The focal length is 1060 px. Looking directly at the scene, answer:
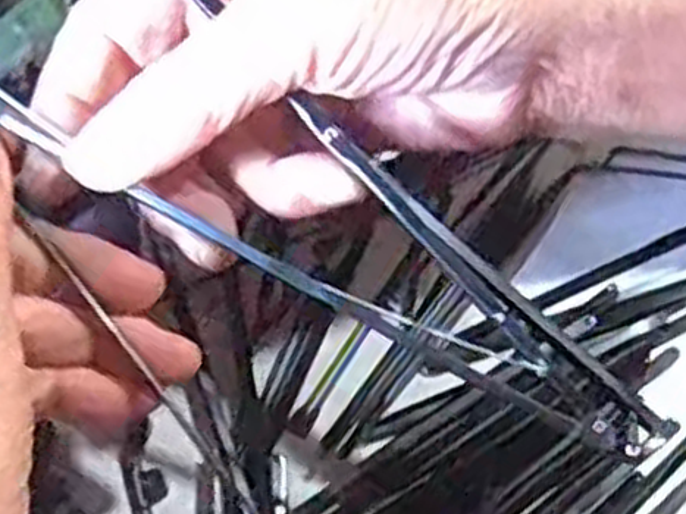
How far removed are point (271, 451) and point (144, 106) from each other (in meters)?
0.094

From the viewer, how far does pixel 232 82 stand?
0.745 ft

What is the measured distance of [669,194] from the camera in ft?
0.993

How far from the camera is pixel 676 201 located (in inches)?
11.87

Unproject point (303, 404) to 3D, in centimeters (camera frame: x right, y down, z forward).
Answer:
(-1.0, 3.9, 28.0)

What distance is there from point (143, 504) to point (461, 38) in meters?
0.140

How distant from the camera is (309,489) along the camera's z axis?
269 mm

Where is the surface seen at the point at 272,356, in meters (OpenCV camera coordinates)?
(-0.018, 0.027, 0.284)

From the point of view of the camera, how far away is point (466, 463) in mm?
272

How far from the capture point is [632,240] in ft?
0.977

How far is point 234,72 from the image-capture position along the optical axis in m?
0.227

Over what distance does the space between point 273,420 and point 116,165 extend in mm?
82

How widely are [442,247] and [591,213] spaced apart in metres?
0.089

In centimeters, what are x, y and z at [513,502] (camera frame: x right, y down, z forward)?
(4.4, 6.3, 26.6)

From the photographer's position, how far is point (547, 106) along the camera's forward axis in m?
0.251

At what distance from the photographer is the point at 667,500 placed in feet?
0.867

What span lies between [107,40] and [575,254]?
0.137 meters
